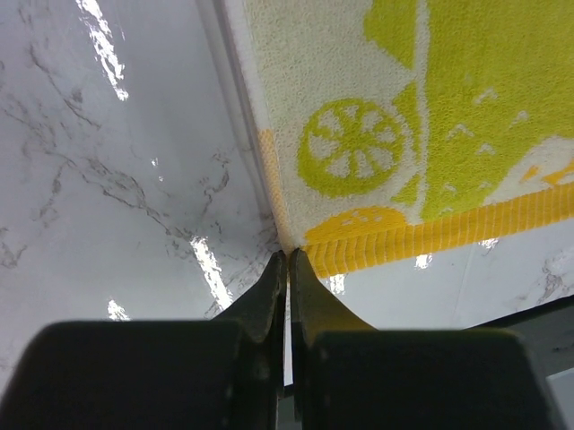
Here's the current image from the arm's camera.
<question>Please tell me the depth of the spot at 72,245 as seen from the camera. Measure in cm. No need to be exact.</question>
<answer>Close to 13 cm.</answer>
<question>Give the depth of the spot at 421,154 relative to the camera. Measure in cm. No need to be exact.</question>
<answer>Estimated at 13 cm.</answer>
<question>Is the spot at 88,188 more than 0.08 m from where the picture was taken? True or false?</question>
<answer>True.</answer>
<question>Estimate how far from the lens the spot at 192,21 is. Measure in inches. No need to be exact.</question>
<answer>It's 4 in away.</answer>
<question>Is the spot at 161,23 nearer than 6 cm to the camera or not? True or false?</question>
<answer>False.</answer>
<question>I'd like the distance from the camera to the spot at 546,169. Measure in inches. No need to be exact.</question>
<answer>About 6 in from the camera.</answer>
